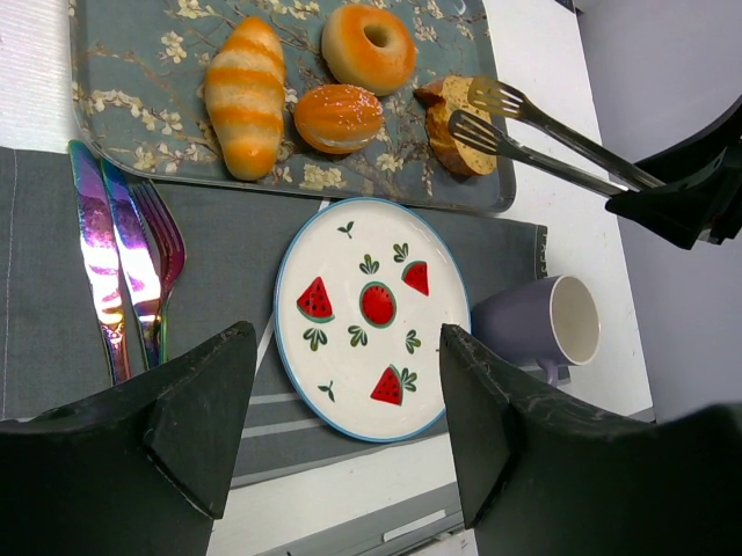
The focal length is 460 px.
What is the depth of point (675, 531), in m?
0.042
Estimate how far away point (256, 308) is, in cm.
33.6
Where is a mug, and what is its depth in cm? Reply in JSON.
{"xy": [542, 323], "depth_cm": 39.1}
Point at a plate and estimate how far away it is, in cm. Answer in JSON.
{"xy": [369, 284], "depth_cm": 39.8}
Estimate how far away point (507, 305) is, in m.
0.432
